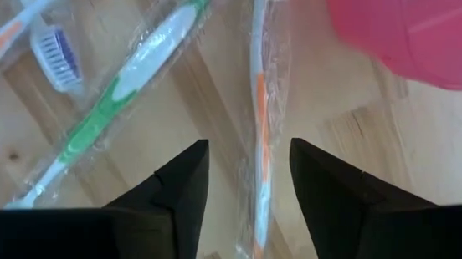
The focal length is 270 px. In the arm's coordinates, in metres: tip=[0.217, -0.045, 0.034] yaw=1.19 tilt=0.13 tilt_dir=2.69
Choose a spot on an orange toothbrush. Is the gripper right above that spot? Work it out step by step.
Orange toothbrush: pixel (259, 100)
Spot straight below the gripper: (247, 121)
Offset right in the picture ≈ 0.006 m
Offset up in the picture ≈ 0.012 m
Picture right, in the arm's axes = (cos(yaw), sin(yaw)) = (cos(1.19), sin(1.19)) = (0.372, 0.928)
Picture up, in the arm's axes = (-sin(yaw), cos(yaw)) = (-0.928, 0.372)
Move = offset right × picture right + offset up × picture up = 0.006 × (0.372, 0.928) + 0.012 × (-0.928, 0.372) = (-0.009, 0.010) m
Goal = tip + move = (0.217, -0.045) + (-0.009, 0.010) = (0.208, -0.035) m
Distance to move = √((-0.009)² + 0.010²) = 0.013 m
Lined up (within 0.02 m)? 0.013 < 0.02, so yes
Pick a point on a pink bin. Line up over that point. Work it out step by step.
Pink bin: pixel (419, 21)
Spot straight below the gripper: (247, 121)
Offset right in the picture ≈ 0.089 m
Offset up in the picture ≈ 0.055 m
Picture right, in the arm's axes = (cos(yaw), sin(yaw)) = (cos(1.19), sin(1.19)) = (0.372, 0.928)
Picture up, in the arm's axes = (-sin(yaw), cos(yaw)) = (-0.928, 0.372)
Move = offset right × picture right + offset up × picture up = 0.089 × (0.372, 0.928) + 0.055 × (-0.928, 0.372) = (-0.018, 0.103) m
Goal = tip + move = (0.217, -0.045) + (-0.018, 0.103) = (0.199, 0.058) m
Distance to move = √((-0.018)² + 0.103²) = 0.105 m
Lined up before moving (within 0.02 m)? 0.105 ≥ 0.02, so no
